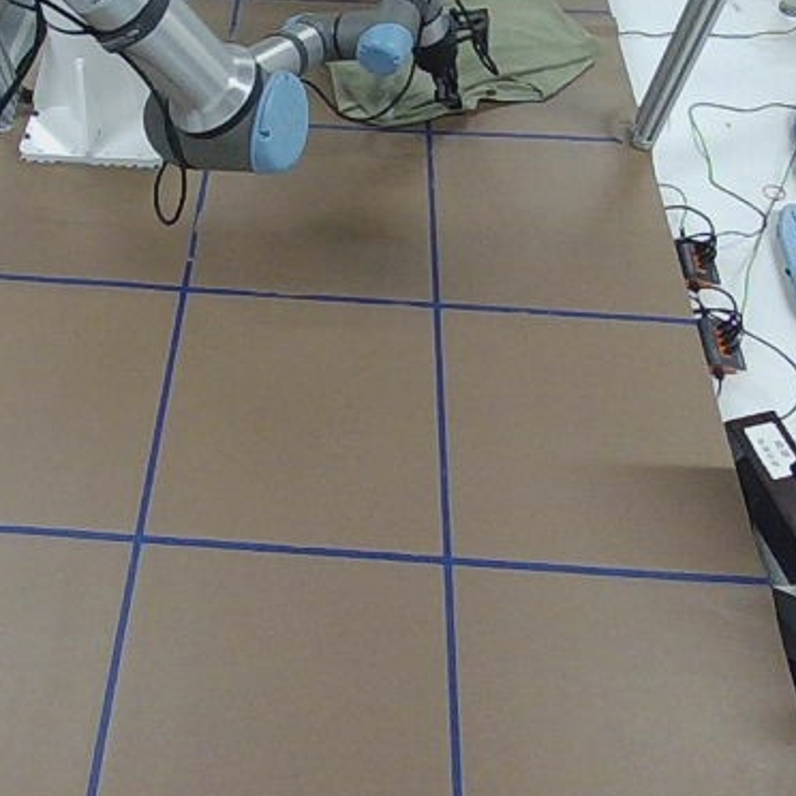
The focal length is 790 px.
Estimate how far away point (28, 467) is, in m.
1.080
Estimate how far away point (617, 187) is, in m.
1.388
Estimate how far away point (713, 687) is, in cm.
92.0
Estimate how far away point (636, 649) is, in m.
0.945
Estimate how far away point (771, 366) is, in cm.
129.6
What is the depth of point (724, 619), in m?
0.965
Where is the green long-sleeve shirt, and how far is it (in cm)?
(536, 46), 160.1 cm
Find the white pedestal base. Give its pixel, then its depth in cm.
(97, 114), 140.5 cm
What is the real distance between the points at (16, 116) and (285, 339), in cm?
69.8
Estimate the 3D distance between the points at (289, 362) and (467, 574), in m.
0.385
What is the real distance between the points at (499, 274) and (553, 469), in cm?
33.4
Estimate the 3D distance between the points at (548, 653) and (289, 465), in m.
0.393
